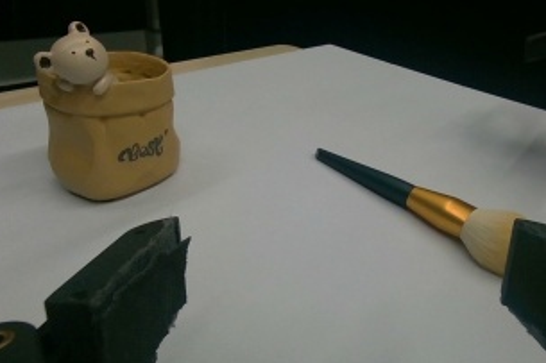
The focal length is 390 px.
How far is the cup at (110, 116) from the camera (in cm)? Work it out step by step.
True size ≈ 9.5 cm
Edges: (99, 41), (122, 197)
Size in pixels = √((122 - 99)² + (197 - 41)²) = 158 px
Depth = focal length × true size / size in pixels = 390 × 9.5 / 158 = 23.4 cm
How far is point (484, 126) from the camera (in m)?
0.465
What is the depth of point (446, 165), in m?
0.365
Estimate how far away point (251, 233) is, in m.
0.248
